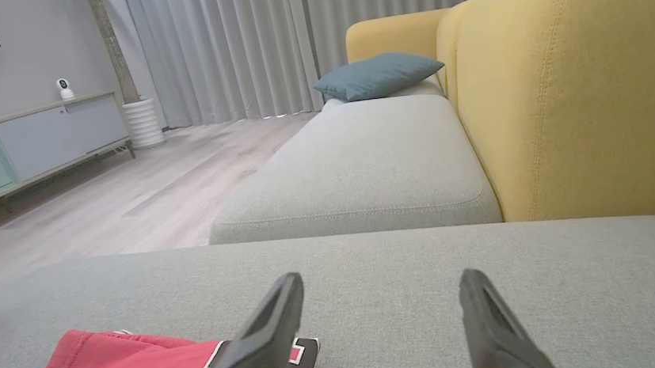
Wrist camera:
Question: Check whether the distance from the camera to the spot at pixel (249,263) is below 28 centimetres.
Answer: No

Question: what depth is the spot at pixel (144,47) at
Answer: 413.1 centimetres

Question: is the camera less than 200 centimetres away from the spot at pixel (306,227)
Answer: Yes

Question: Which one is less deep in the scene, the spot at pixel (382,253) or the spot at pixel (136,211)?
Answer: The spot at pixel (382,253)

